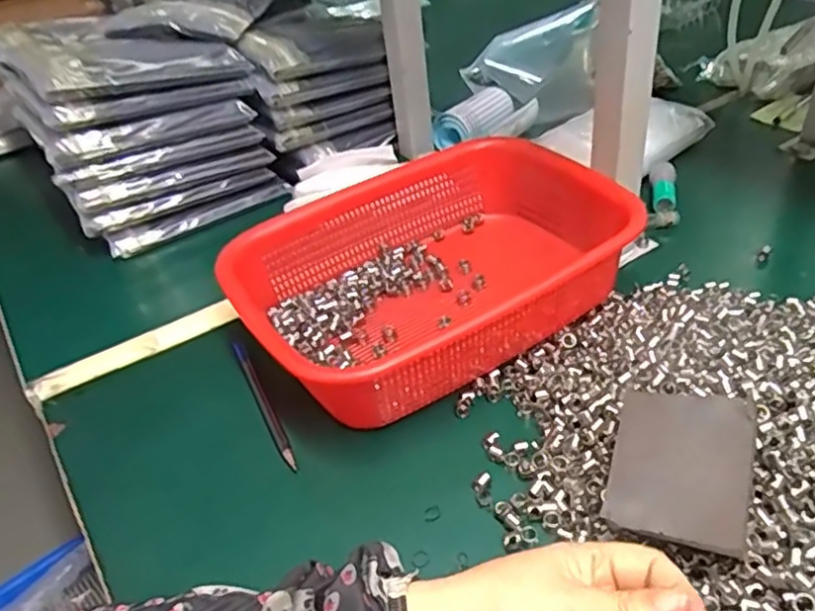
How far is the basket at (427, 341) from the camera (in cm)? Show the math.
Edge pixels: (266, 352), (614, 180)
True size ≈ 29.7 cm
Size in pixels = √((614 - 266)² + (352 - 180)²) = 388 px
Focal length ≈ 660 px
Distance from the camera = focal length · true size / size in pixels = 660 · 29.7 / 388 = 50.5 cm
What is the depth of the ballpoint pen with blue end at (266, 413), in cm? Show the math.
Edge pixels: (235, 341), (296, 472)
True size ≈ 10.1 cm
Size in pixels = √((296 - 235)² + (472 - 341)²) = 145 px
Distance from the camera = focal length · true size / size in pixels = 660 · 10.1 / 145 = 46.0 cm
